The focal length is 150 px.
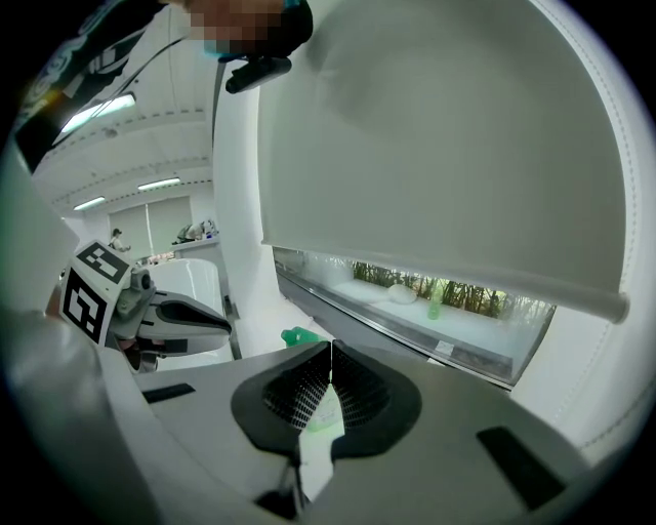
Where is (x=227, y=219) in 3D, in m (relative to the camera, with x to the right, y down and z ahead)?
(-0.393, -0.164, 0.528)

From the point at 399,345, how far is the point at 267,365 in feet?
1.246

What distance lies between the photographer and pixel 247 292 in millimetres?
627

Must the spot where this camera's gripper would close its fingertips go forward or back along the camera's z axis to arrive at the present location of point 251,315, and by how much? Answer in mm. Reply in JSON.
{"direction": "forward", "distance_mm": 540}

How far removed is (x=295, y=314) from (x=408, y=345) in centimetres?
45.3

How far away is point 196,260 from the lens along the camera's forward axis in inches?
33.62

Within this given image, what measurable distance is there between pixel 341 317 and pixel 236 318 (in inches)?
19.11

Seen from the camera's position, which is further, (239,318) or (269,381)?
(239,318)

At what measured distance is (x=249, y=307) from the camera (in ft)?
2.099

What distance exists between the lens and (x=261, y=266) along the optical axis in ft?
2.130

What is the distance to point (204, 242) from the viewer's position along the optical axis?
1220 mm

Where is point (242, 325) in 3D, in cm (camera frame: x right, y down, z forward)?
(-35.6, 26.4, 56.9)

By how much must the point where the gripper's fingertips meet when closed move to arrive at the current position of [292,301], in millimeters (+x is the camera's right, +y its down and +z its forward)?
(-163, 138, 611)

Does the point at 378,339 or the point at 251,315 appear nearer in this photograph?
the point at 378,339

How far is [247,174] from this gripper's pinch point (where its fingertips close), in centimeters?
67.0

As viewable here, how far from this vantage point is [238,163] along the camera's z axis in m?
0.502

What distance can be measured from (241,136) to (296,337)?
0.743 m

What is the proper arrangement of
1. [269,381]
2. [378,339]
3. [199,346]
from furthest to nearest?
1. [378,339]
2. [199,346]
3. [269,381]

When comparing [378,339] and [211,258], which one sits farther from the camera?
[211,258]

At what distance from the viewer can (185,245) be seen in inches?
43.87

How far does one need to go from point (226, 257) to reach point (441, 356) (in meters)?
0.754

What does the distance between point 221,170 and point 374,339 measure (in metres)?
0.776

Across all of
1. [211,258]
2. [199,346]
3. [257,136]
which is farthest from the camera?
[211,258]

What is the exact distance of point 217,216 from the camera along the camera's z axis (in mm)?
507

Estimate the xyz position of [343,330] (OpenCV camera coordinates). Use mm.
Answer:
(47, 209, 448)

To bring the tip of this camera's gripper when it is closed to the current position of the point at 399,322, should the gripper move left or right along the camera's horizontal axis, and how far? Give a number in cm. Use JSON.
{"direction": "right", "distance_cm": 21.8}

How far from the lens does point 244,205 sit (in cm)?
55.7
